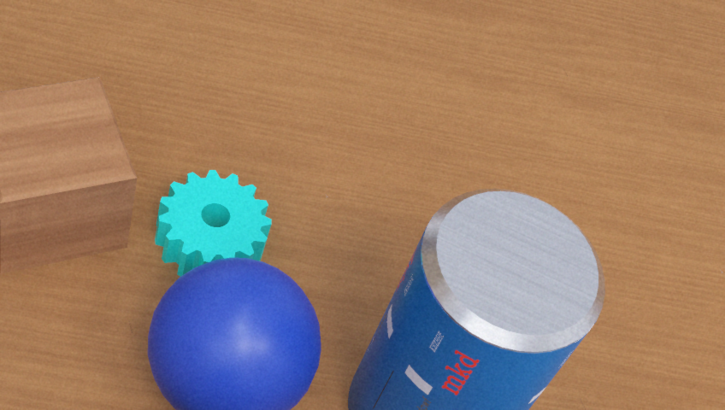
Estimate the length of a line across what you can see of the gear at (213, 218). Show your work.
Actual size ≈ 4.8 cm
Endpoints: (157, 229), (267, 208)
Size in pixels = √((267 - 157)² + (229 - 208)²) = 112 px
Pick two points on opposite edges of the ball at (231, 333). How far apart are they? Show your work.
Actual size ≈ 6.4 cm
Endpoints: (149, 333), (319, 333)
Size in pixels = 319 - 149 = 170 px
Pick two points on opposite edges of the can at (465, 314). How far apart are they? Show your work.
Actual size ≈ 6.4 cm
Endpoints: (399, 283), (564, 362)
Size in pixels = √((564 - 399)² + (362 - 283)²) = 183 px
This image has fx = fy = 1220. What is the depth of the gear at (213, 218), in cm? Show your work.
Distance from the camera = focal length · actual size / size in pixels = 1220 · 4.8 / 112 = 52.3 cm
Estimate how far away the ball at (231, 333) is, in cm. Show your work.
Distance from the camera = focal length · actual size / size in pixels = 1220 · 6.4 / 170 = 45.9 cm
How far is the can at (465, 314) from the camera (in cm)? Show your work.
Distance from the camera = focal length · actual size / size in pixels = 1220 · 6.4 / 183 = 42.7 cm
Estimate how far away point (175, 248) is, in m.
0.519
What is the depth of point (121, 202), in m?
0.495
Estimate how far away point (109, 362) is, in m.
0.493
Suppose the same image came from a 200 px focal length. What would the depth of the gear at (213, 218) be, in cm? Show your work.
Distance from the camera = focal length · actual size / size in pixels = 200 · 4.8 / 112 = 8.6 cm
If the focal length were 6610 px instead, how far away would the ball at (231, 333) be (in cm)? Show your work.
Distance from the camera = focal length · actual size / size in pixels = 6610 · 6.4 / 170 = 248.8 cm
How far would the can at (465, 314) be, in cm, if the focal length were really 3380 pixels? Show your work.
Distance from the camera = focal length · actual size / size in pixels = 3380 · 6.4 / 183 = 118.2 cm
